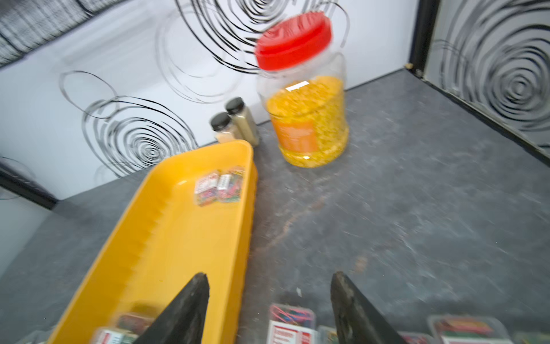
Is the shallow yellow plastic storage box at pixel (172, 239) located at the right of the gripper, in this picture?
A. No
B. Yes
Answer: A
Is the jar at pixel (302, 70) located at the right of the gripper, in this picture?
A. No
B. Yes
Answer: B
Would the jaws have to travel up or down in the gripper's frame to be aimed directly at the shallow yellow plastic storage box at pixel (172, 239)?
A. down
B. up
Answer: A
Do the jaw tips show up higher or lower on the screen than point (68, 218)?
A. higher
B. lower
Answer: B
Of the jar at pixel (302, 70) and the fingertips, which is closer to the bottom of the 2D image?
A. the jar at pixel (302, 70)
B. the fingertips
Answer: B
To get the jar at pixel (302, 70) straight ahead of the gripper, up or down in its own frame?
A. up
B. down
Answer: A
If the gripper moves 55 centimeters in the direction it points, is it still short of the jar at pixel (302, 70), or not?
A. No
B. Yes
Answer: A
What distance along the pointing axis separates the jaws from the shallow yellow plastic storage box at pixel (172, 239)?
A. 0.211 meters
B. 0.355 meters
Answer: A
